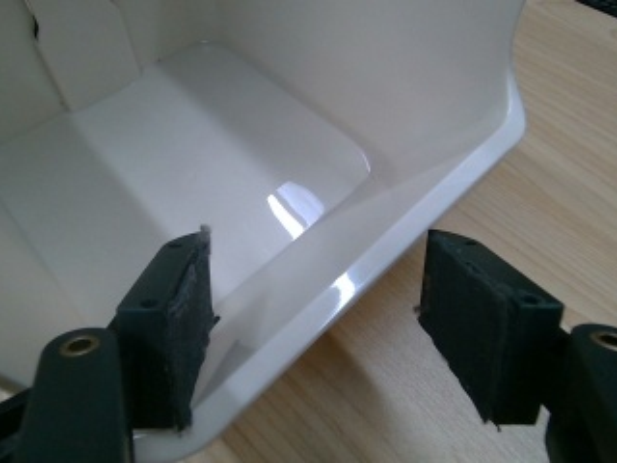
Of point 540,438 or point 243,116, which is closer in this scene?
point 540,438

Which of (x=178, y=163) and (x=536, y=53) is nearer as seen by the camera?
(x=178, y=163)

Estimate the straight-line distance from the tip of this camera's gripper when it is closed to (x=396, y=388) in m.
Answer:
0.055

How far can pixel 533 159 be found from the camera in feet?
0.626

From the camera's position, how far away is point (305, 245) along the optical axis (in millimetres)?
157

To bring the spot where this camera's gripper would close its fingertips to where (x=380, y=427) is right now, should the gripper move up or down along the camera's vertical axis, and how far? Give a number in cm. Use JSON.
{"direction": "down", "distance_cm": 5.2}

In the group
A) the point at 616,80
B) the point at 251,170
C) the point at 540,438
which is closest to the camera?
the point at 540,438

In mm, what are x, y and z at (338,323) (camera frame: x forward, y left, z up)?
(145, -10, -31)

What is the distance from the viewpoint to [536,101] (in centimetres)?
21.2

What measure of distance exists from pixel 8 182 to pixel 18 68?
0.050m

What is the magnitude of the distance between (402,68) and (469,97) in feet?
0.104

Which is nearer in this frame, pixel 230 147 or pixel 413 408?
pixel 413 408

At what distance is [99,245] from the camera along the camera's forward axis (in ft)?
0.526

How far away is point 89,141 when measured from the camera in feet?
0.610

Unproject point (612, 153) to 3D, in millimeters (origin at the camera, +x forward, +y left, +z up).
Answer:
(195, -135, 35)

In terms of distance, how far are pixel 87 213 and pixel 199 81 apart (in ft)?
0.286

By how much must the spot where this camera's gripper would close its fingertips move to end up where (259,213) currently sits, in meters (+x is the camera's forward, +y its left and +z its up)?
(0.058, 0.022, 0.014)

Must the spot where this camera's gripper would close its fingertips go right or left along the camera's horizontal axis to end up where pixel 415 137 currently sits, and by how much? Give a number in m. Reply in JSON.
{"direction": "right", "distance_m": 0.041}

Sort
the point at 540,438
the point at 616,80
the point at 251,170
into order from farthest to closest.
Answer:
1. the point at 616,80
2. the point at 251,170
3. the point at 540,438

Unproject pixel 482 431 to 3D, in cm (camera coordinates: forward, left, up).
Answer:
(12.9, -5.2, -6.0)

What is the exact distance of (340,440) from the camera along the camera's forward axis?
0.409ft

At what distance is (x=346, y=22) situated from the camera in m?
0.169

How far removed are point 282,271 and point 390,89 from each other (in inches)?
3.39

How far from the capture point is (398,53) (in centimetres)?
16.0

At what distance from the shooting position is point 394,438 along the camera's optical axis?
0.126 m

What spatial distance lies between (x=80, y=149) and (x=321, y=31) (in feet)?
0.391

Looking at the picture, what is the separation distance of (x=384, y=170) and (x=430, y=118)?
2.9cm
